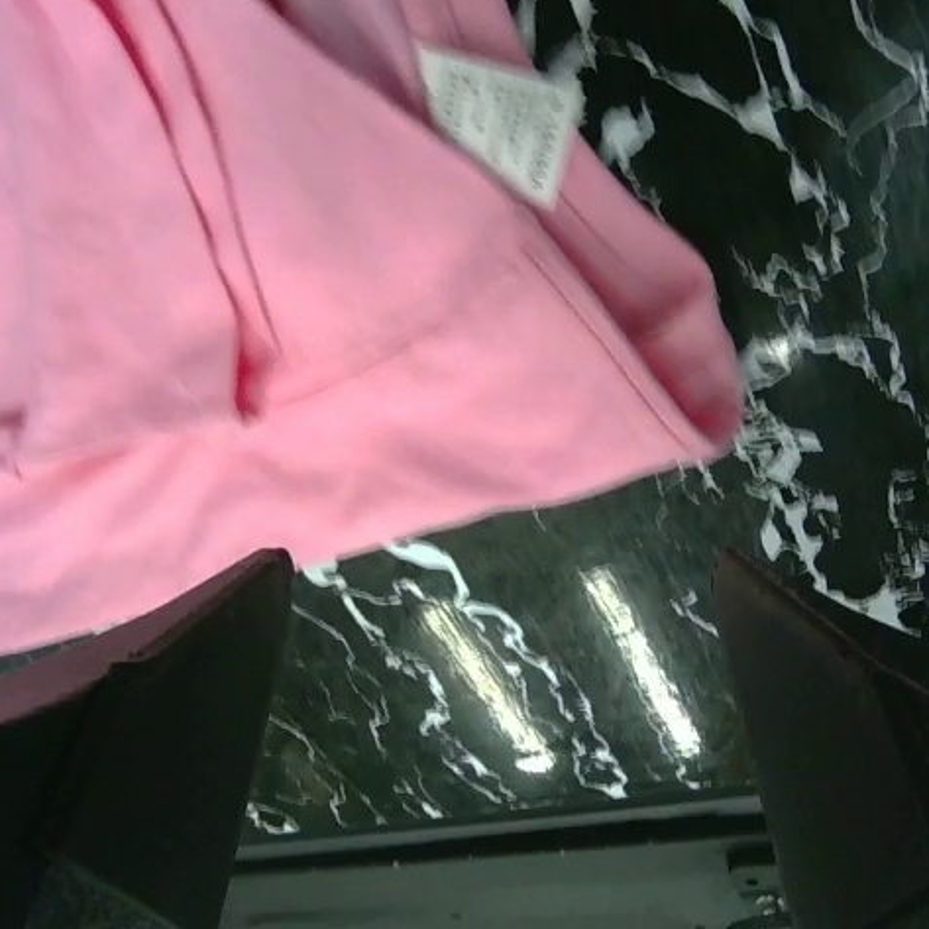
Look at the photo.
* **measured fingertip distance to the white care label:** 11.7 centimeters
* **measured fingertip distance to the pink cloth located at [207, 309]:** 14.7 centimeters
